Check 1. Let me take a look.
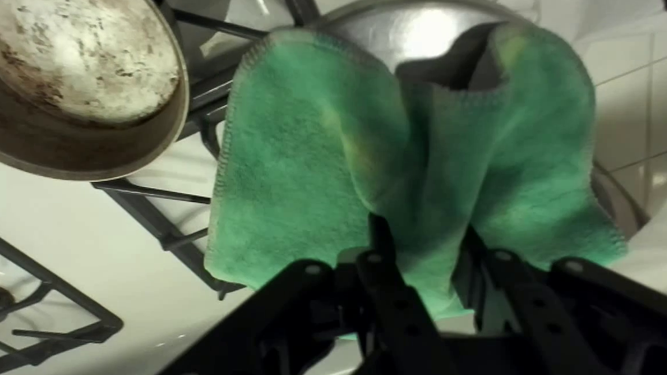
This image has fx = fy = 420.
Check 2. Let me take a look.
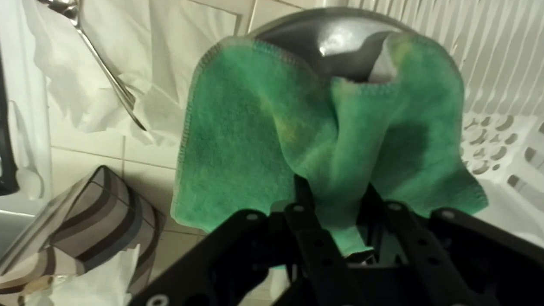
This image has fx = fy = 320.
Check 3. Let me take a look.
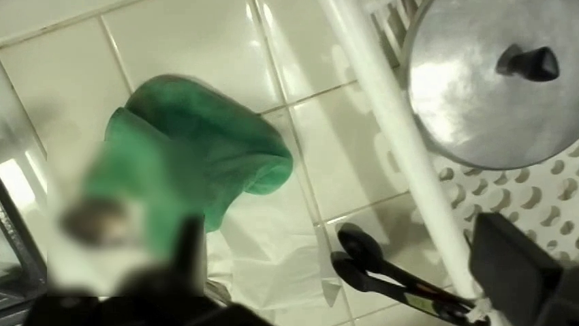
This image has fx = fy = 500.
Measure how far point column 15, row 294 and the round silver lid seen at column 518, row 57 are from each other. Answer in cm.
approximately 43.2 cm
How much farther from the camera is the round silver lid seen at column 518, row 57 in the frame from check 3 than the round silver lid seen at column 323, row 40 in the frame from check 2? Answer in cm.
21.9 cm
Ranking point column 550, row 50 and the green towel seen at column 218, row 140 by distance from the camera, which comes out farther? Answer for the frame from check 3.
the green towel seen at column 218, row 140
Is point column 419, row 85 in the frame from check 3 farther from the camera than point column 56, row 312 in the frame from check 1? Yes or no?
no
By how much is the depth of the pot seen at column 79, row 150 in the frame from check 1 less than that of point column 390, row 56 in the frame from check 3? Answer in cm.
7.5 cm
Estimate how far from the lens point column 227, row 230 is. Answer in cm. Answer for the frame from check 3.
approximately 43.1 cm
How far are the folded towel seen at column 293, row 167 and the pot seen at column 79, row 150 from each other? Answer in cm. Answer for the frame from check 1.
approximately 25.2 cm
